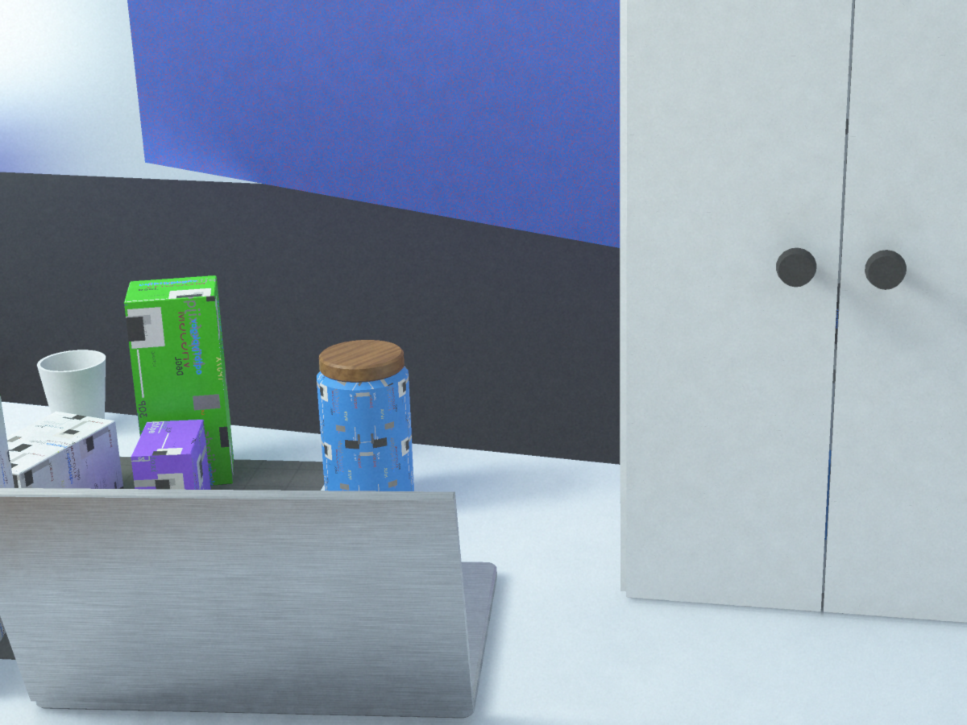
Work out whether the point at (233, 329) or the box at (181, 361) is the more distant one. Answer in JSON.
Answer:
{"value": "point at (233, 329)"}
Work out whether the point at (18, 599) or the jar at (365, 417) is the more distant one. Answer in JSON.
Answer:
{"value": "jar at (365, 417)"}
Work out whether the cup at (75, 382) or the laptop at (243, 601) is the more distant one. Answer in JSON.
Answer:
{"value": "cup"}
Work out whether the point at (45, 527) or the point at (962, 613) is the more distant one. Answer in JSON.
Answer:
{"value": "point at (962, 613)"}
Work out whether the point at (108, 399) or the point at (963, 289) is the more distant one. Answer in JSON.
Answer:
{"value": "point at (108, 399)"}
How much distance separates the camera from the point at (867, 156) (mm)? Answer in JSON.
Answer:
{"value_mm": 1002}
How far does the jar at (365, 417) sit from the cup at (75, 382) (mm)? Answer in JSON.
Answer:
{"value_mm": 373}
